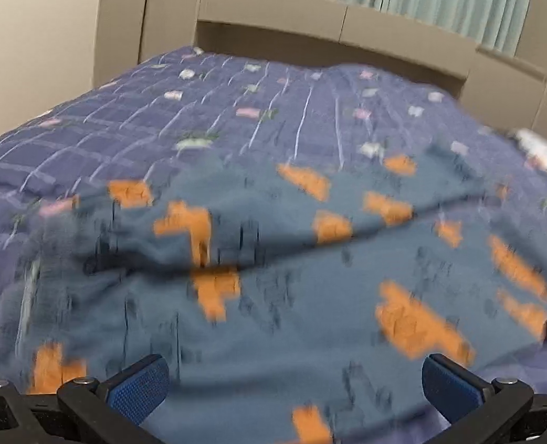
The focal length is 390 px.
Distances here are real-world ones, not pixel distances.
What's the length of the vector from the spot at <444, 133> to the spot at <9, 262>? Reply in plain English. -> I get 845 mm.
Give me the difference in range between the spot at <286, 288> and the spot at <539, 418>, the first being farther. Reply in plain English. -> Roughly 212 mm farther from the camera.
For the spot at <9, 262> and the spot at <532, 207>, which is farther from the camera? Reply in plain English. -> Farther: the spot at <532, 207>
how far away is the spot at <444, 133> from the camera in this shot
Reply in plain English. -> Around 813 mm.
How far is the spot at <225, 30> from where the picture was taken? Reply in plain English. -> It's 1878 mm away.
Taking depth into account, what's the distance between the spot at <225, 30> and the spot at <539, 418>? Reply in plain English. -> I'd say 2118 mm.
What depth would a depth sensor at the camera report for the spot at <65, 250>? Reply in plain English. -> That's 229 mm.
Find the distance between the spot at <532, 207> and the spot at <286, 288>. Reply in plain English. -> Estimated: 489 mm.
